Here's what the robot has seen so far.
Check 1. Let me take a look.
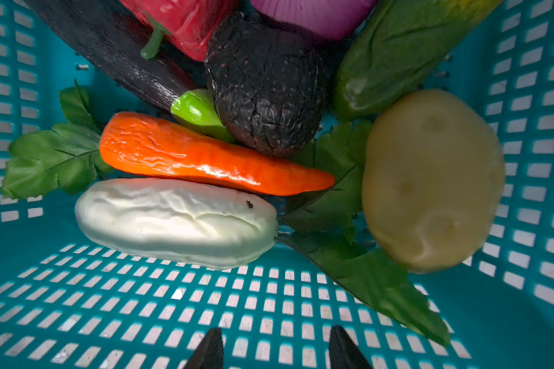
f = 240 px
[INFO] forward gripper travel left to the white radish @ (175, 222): 5.3 cm
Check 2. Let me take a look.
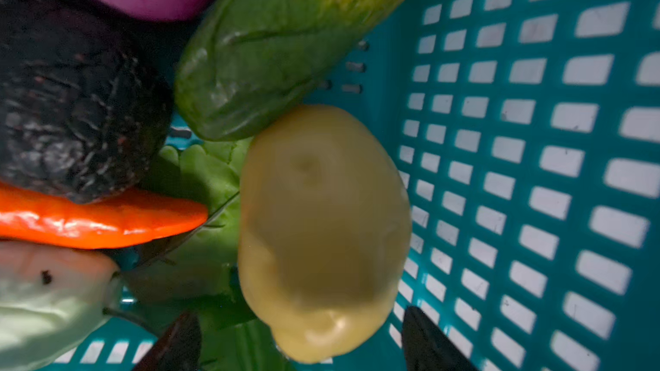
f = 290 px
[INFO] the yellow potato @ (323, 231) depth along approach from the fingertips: 1.0 cm
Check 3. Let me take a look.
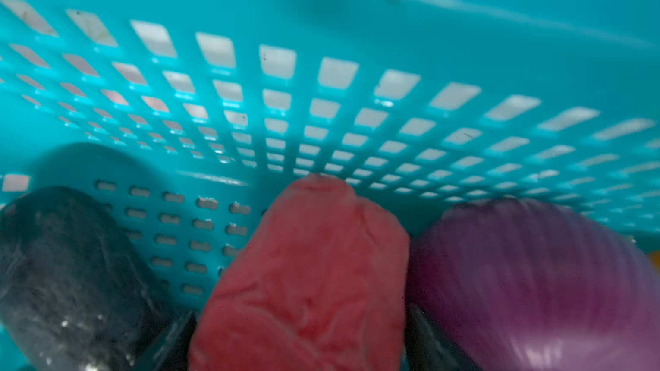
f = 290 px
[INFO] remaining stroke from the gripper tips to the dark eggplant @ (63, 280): 0.5 cm
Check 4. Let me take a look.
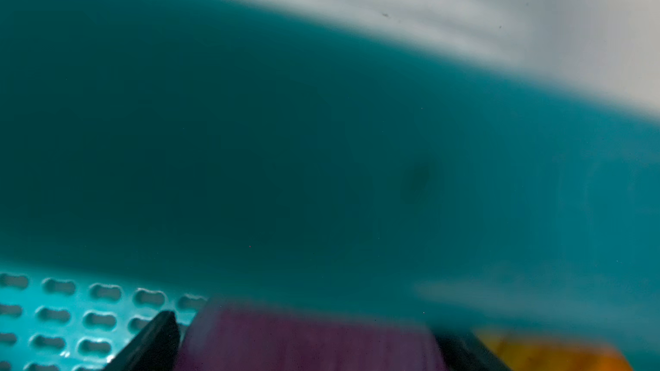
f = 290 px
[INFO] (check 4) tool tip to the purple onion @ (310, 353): 3.2 cm
